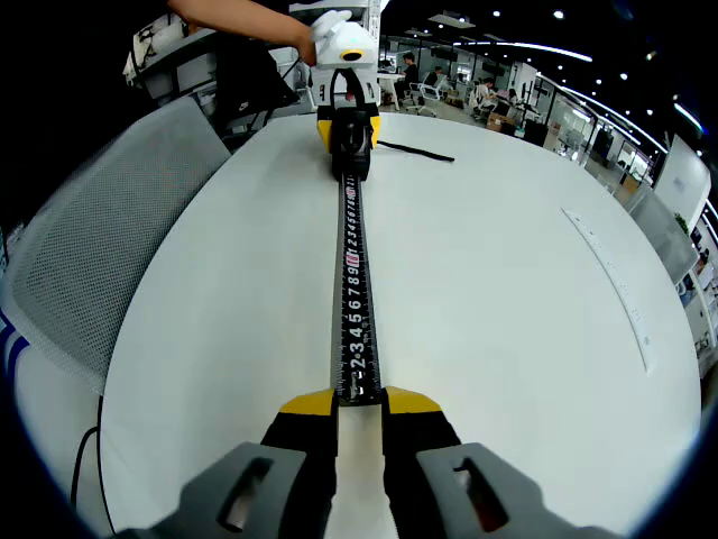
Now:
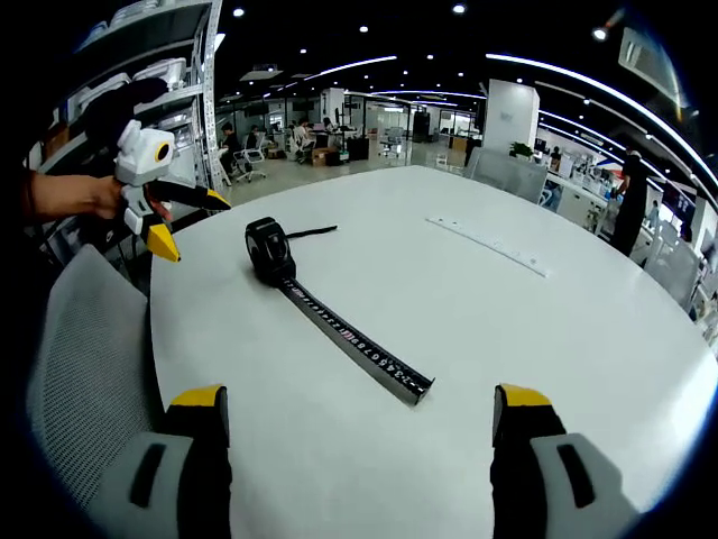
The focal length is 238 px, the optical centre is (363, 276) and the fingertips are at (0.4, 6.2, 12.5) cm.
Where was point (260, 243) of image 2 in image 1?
[339, 128]
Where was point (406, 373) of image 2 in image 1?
[366, 354]
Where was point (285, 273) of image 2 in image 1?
[353, 170]
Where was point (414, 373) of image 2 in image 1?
[372, 361]
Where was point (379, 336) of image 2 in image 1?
[385, 282]
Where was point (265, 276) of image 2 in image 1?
[335, 167]
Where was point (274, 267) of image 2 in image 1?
[343, 160]
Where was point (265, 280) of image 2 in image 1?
[334, 171]
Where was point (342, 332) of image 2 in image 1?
[349, 253]
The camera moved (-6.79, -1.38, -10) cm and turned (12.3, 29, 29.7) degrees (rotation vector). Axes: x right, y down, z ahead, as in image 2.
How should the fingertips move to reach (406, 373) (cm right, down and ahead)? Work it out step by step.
Same point in image 1: (366, 354)
Lens distortion: small
Corrected for the turn = (366, 354) rotated by (-12.3, -29, -29.7) degrees = (299, 444)
Parallax in x = 299 − 406 = -107 px
Pixels from centre = 299 − 363 = -64 px
Depth = (focal length × move right − pixels from centre × move ahead) / parallax = (238 × (-6.79) − (-64) × (-10)) / (-107) = (-1616.02 − 640) / (-107) = -2256.02 / (-107) = 21.1 cm
Right of the camera ≈ 4.1 cm
Down from the camera ≈ 9.2 cm
Offset = (right, down, depth) − fingertips = (4.1, 9.2, 21.1) − (0.4, 6.2, 12.5) = (3.7, 3.0, 8.6) cm
If I closed now, would that point be between the fingertips? no
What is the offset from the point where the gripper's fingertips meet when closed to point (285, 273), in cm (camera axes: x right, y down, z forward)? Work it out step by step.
Same point in image 1: (353, 170)
Lens distortion: small
Corrected for the turn = (353, 170) rotated by (-12.3, -29, -29.7) degrees = (179, 265)
Parallax in x = 179 − 285 = -106 px
Pixels from centre = 179 − 363 = -184 px
Depth = (focal length × move right − pixels from centre × move ahead) / parallax = (238 × (-6.79) − (-184) × (-10)) / (-106) = (-1616.02 − 1840) / (-106) = -3456.02 / (-106) = 32.6 cm
Right of the camera ≈ -11.1 cm
Down from the camera ≈ -0.5 cm
Offset = (right, down, depth) − fingertips = (-11.1, -0.5, 32.6) − (0.4, 6.2, 12.5) = (-11.5, -6.7, 20.1) cm
If I closed now, would that point be between the fingertips? no
